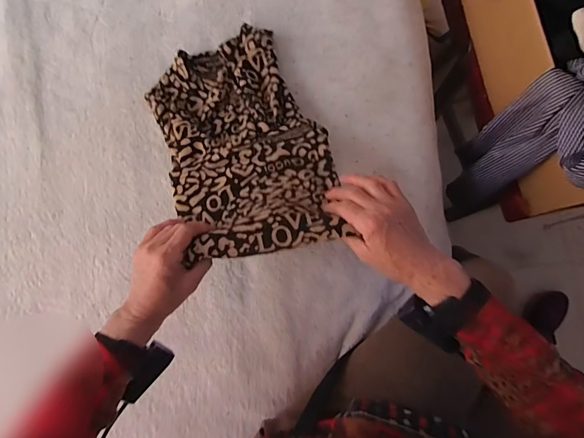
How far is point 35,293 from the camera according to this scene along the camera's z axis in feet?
1.84

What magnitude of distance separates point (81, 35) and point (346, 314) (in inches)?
24.73

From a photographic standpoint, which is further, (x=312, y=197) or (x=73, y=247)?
(x=73, y=247)

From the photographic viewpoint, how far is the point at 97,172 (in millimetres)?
574

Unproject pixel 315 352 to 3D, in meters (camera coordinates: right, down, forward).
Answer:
(0.035, 0.206, 0.556)

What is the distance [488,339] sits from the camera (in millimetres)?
357

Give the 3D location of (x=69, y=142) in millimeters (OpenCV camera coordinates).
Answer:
(-360, -123, 582)

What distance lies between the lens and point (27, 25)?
60.3 centimetres

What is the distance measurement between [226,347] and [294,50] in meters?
0.48

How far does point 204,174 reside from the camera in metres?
0.50

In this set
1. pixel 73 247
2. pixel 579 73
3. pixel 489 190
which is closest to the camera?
pixel 579 73

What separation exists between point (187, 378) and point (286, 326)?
17.2 centimetres

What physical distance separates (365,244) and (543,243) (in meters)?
0.93

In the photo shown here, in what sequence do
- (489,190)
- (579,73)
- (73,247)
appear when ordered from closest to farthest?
1. (579,73)
2. (73,247)
3. (489,190)

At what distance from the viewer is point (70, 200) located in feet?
1.87

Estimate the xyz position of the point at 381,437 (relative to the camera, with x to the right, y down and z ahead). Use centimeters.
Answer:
(9.2, 22.5, 37.3)

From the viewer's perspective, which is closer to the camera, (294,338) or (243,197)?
(243,197)

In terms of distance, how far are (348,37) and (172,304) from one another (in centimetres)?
48.0

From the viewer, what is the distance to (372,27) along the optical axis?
0.59 meters

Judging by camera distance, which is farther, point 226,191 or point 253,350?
point 253,350

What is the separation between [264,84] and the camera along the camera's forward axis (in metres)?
0.56

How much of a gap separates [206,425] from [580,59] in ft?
2.32

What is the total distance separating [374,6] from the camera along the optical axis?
1.946 feet
